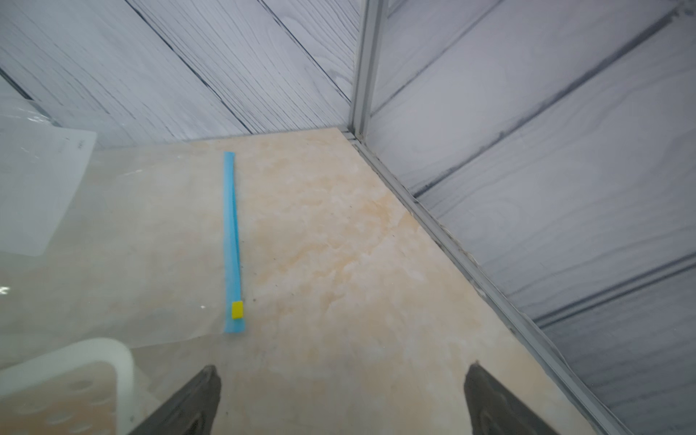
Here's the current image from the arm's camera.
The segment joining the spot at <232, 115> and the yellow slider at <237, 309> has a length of 321 millimeters.
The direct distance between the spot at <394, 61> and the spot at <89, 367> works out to 458 millimeters.
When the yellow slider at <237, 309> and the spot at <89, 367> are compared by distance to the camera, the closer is the spot at <89, 367>.
